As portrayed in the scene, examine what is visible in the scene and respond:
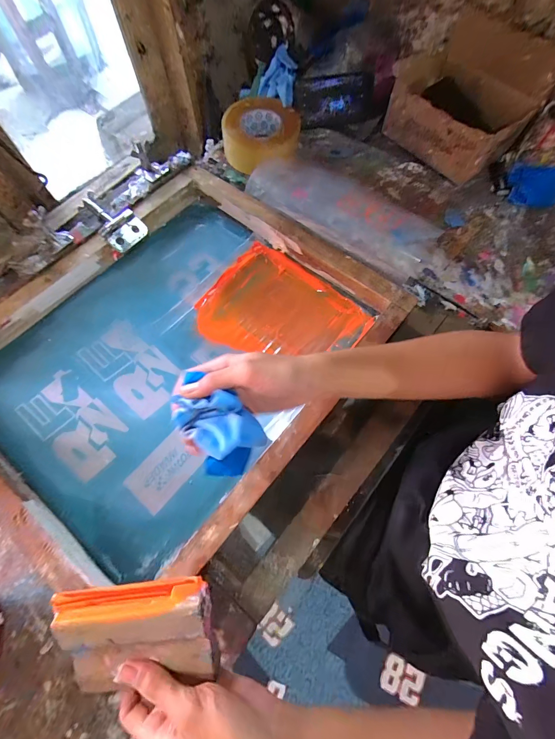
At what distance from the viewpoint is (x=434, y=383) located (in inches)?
14.26

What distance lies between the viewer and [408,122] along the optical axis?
1.829 feet

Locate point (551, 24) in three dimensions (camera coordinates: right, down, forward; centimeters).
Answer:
(39.9, -50.2, 48.0)

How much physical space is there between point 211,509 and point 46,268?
42.9cm

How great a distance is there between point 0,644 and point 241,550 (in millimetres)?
355

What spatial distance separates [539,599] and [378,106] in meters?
0.769

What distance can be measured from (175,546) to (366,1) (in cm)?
97.6

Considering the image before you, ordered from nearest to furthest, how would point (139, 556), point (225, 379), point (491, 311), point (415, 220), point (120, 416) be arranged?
point (225, 379)
point (139, 556)
point (120, 416)
point (491, 311)
point (415, 220)

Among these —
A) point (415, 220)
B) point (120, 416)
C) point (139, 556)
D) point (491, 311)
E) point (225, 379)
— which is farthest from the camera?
point (415, 220)

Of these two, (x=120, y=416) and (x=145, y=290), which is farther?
(x=145, y=290)

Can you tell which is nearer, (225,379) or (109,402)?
(225,379)

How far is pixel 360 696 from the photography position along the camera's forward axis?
797 mm

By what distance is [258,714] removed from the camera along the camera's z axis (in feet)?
0.858

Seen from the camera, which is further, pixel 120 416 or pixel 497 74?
pixel 497 74

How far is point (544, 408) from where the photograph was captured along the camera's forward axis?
0.296 meters

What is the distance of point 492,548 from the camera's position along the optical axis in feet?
0.884

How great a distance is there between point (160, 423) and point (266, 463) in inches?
6.27

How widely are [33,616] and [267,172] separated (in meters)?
0.691

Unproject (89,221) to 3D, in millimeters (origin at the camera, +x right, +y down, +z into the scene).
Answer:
(-329, -259, 578)

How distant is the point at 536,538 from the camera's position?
0.245 meters

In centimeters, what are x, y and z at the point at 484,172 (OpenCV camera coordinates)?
(36.6, -34.9, 58.2)

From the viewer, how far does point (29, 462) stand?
426mm

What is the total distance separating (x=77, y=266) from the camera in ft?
1.645
